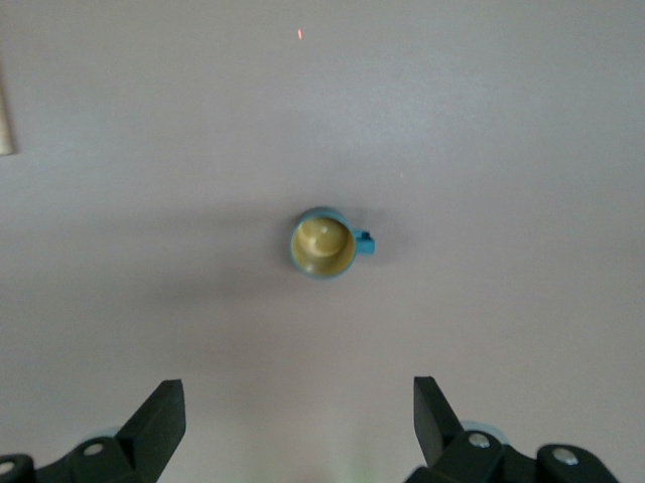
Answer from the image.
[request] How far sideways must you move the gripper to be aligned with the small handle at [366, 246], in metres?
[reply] Right: 0.066 metres
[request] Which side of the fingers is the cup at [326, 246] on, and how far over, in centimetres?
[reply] Right: 1.6 centimetres
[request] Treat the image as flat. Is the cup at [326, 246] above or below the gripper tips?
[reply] Above
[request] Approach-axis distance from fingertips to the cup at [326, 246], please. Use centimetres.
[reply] 40.6 centimetres
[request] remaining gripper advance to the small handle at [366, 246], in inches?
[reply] 13.2 inches
